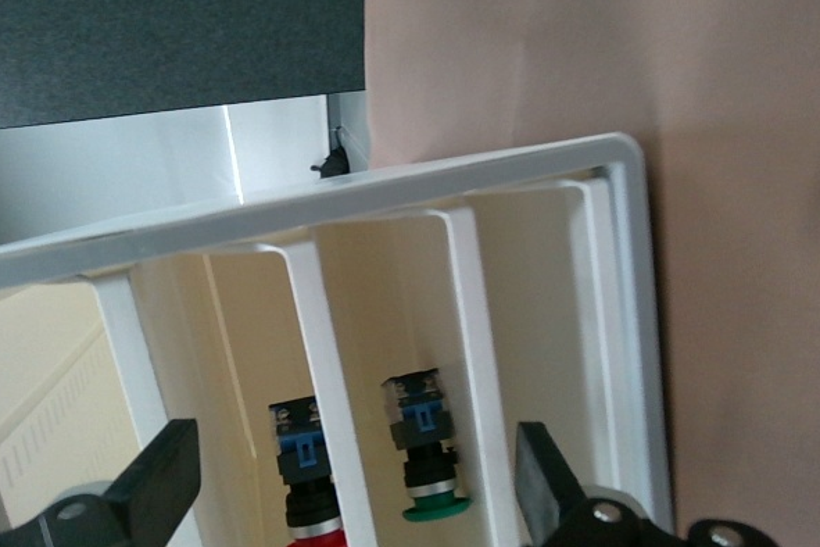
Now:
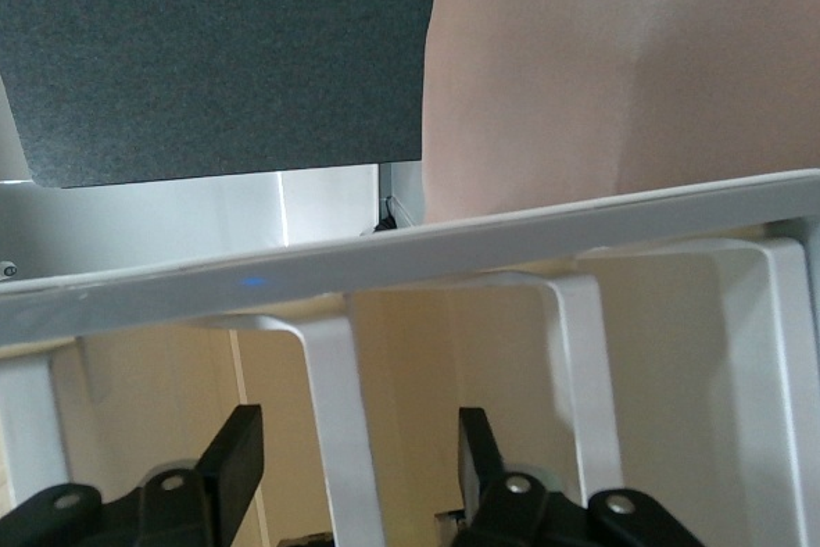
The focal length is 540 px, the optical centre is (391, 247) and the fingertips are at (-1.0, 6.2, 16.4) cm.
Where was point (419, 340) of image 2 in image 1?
[365, 256]
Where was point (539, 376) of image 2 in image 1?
[442, 279]
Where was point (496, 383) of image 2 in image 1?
[414, 282]
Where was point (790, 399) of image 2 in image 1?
[601, 290]
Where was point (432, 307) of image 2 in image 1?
[369, 231]
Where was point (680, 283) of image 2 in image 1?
[541, 209]
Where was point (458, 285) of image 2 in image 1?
[385, 217]
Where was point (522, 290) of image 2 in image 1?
[427, 219]
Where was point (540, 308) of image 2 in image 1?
[440, 230]
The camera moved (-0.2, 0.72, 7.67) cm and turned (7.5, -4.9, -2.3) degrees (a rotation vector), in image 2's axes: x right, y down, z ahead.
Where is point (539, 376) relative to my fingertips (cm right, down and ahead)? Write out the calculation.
Same point in image 1: (442, 279)
Lens distortion: small
Without the rotation = (442, 279) rotated by (-7.5, 4.9, 2.3) degrees = (488, 355)
Disparity in x = 488 - 539 = -51 px
Pixels from centre = 488 - 391 = 97 px
Depth = (focal length * move right - pixels from centre * move ahead) / disparity = (540 * (-0.2) - 97 * 7.67) / (-51) = (-108 - 743.99) / (-51) = -851.99 / (-51) = 16.7 cm
Right of the camera = (x - centre x) * depth / focal length = (539 - 391) * 16.7 / 540 = 4.6 cm
Down from the camera = (y - centre y) * depth / focal length = (376 - 247) * 16.7 / 540 = 4.0 cm
Offset = (right, down, depth) - fingertips = (4.6, 4.0, 16.7) - (-1.0, 6.2, 16.4) = (5.6, -2.2, 0.3) cm
If I closed now, would that point be between the fingertips? no
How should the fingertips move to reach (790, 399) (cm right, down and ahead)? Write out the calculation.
Same point in image 1: (601, 290)
Lens distortion: small
Without the rotation = (601, 290) rotated by (-7.5, 4.9, 2.3) degrees = (658, 375)
Disparity in x = 658 - 790 = -132 px
Pixels from centre = 658 - 391 = 267 px
Depth = (focal length * move right - pixels from centre * move ahead) / disparity = (540 * (-0.2) - 267 * 7.67) / (-132) = (-108 - 2047.89) / (-132) = -2155.89 / (-132) = 16.3 cm
Right of the camera ≈ 12.2 cm
Down from the camera ≈ 4.7 cm
Offset = (right, down, depth) - fingertips = (12.2, 4.7, 16.3) - (-1.0, 6.2, 16.4) = (13.2, -1.5, -0.1) cm
If I closed now, would that point be between the fingertips? no
